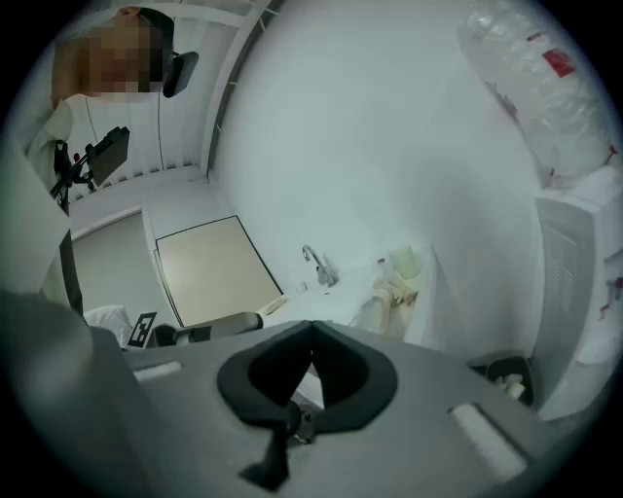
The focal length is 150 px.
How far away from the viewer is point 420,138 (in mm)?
336

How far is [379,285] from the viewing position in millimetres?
455

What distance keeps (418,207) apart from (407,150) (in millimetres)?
193

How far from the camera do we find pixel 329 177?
2.023 ft

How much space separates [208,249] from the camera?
1.252 m

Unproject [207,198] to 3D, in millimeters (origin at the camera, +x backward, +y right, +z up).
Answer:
(-1627, -1350, 623)

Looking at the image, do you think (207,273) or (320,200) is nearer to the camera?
(320,200)

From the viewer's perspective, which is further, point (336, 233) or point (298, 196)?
point (298, 196)

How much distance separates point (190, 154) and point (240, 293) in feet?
6.275

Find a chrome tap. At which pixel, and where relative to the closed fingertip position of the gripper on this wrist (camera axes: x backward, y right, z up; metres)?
[321, 271], offset (-0.608, 0.053, -0.069)

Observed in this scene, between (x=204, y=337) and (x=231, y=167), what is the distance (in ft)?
5.319

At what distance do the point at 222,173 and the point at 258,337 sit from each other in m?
1.986

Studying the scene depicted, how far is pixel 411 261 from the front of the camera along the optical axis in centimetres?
39.9

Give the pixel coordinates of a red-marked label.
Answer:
(559, 63)

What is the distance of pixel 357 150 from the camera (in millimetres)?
488

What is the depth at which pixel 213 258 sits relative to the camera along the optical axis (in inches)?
48.74

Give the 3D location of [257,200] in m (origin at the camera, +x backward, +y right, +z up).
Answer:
(-1.104, -0.436, 0.367)

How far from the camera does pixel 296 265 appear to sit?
1026 mm

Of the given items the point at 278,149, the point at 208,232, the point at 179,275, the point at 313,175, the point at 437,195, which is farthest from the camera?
the point at 208,232
